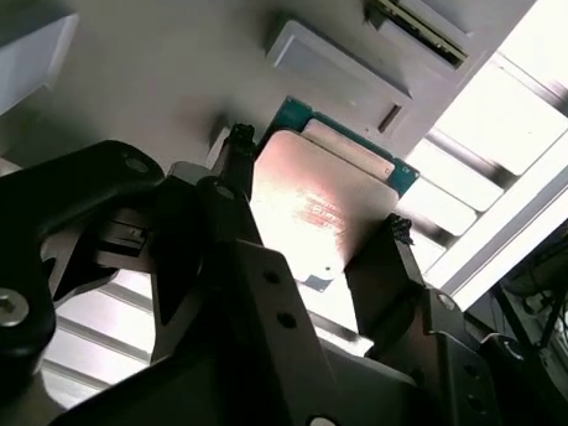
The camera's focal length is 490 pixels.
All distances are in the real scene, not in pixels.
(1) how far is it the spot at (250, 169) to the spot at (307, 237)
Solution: About 3.1cm
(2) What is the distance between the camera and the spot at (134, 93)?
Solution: About 20.0cm
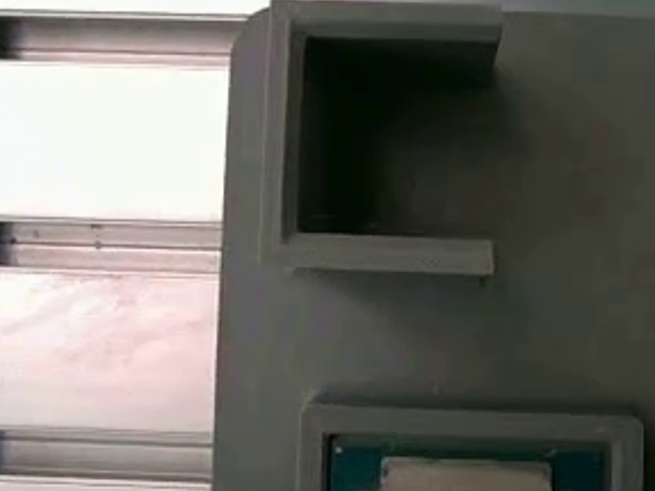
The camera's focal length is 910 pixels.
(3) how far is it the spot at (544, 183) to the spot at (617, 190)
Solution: About 1.3cm
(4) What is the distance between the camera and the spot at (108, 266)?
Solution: About 18.2cm
